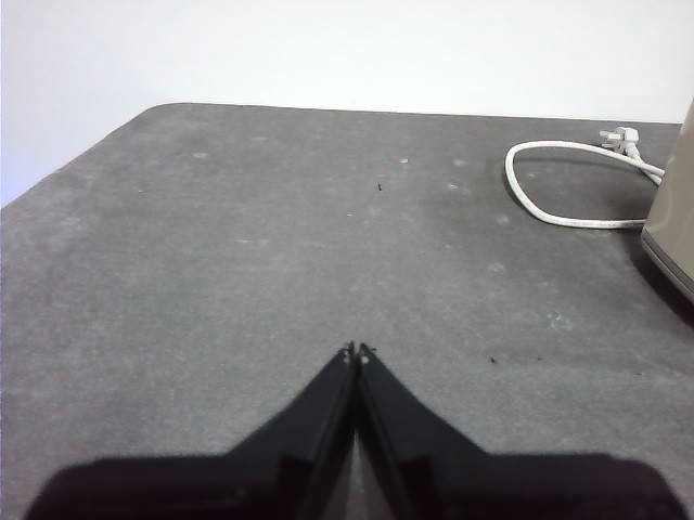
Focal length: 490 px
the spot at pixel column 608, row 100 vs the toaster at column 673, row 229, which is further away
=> the spot at pixel column 608, row 100
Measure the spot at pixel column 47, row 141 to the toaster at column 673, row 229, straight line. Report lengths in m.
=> 0.843 m
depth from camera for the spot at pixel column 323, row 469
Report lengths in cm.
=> 8.4 cm
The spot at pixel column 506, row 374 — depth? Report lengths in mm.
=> 298 mm
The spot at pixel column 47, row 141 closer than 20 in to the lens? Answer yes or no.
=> no
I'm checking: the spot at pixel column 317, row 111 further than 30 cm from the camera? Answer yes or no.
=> yes
